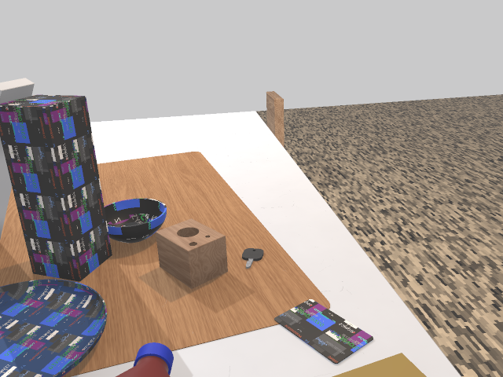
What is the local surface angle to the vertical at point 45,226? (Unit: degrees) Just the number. 0
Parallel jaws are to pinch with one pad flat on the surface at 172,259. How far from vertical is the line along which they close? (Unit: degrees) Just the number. 90
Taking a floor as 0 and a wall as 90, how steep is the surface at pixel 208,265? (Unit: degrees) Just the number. 90
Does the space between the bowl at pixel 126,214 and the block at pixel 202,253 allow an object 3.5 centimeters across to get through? yep
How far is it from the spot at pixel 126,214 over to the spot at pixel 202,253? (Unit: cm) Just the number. 21.2
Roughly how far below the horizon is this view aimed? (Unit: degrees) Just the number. 21
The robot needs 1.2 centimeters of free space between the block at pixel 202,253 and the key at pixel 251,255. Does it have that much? yep
